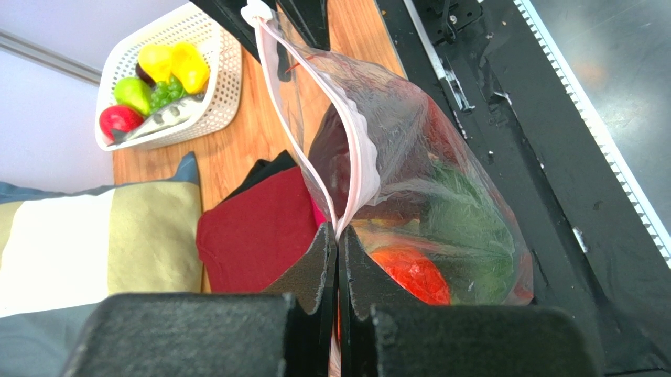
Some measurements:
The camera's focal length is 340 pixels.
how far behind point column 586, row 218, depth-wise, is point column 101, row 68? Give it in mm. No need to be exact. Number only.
486
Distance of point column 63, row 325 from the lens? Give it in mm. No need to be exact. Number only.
462
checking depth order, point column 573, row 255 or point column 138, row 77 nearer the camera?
point column 573, row 255
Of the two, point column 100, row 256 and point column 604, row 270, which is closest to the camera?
point column 604, row 270
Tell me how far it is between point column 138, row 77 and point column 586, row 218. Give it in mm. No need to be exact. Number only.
829
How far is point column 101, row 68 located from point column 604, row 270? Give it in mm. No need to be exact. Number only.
1053
